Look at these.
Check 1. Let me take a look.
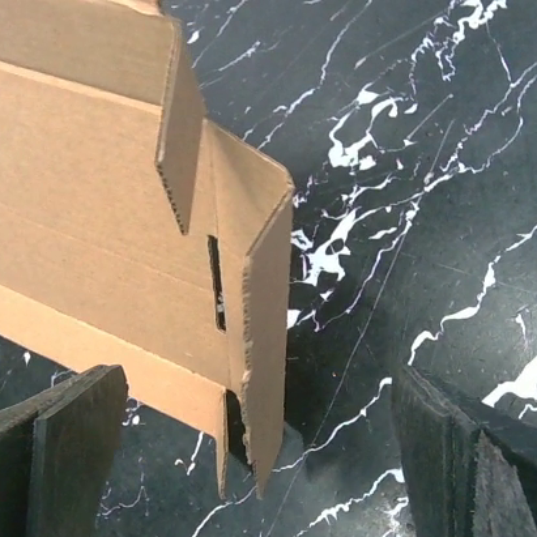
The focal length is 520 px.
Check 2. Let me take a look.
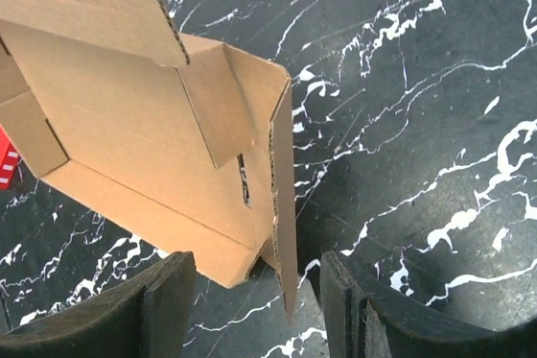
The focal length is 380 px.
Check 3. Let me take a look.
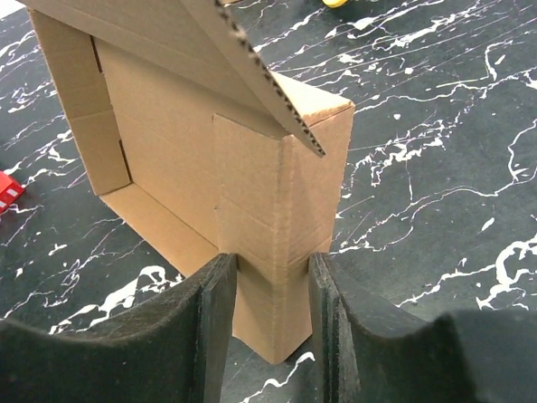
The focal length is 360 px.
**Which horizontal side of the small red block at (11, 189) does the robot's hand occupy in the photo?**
right

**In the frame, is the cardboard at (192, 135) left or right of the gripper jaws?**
left

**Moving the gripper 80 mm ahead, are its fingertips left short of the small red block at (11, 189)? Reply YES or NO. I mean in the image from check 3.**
YES

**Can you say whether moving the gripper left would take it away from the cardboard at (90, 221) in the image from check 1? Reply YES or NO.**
NO

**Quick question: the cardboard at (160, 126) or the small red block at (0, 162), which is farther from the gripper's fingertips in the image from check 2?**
the small red block

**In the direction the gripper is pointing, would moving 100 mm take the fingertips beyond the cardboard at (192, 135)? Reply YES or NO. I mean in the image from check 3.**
YES

